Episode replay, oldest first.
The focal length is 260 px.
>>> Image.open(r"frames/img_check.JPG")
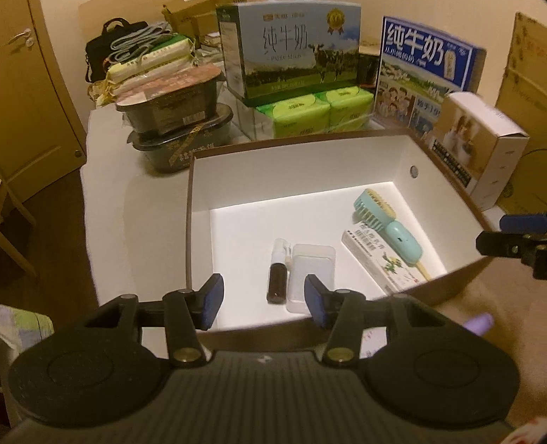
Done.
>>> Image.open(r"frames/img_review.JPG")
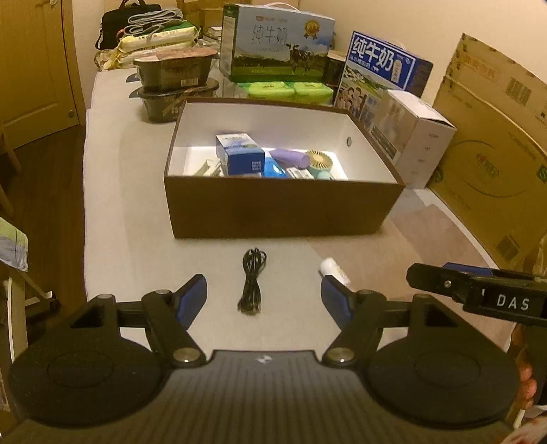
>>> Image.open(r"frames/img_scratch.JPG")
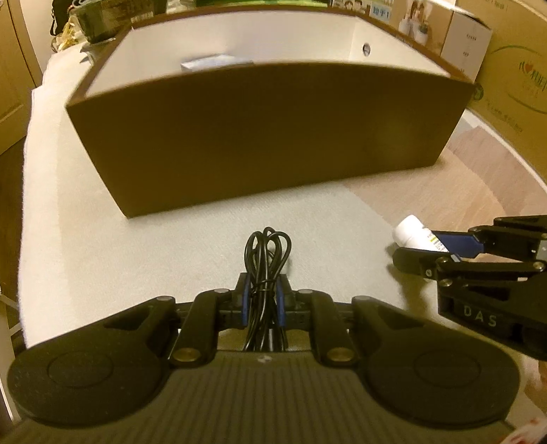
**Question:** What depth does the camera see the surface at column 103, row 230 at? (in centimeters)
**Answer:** 19.9

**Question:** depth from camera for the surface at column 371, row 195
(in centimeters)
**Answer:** 23.6

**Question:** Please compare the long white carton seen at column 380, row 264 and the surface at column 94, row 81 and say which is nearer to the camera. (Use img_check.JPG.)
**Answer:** long white carton seen at column 380, row 264

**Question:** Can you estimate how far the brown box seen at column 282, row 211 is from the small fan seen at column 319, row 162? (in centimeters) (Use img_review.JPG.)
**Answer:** 19.3

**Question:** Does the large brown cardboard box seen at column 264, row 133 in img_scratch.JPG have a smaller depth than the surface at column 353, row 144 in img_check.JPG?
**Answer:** yes

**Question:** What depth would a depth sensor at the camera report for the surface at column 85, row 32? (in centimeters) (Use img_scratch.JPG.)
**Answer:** 29.2

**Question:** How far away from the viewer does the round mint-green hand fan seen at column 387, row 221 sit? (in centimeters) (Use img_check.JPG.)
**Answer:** 35.2

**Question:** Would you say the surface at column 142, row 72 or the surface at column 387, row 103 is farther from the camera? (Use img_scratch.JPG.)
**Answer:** surface at column 142, row 72

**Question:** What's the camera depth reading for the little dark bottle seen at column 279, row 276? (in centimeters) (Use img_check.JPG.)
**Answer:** 32.1

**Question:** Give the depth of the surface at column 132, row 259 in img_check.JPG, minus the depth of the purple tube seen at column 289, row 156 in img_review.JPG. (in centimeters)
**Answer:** -12.7

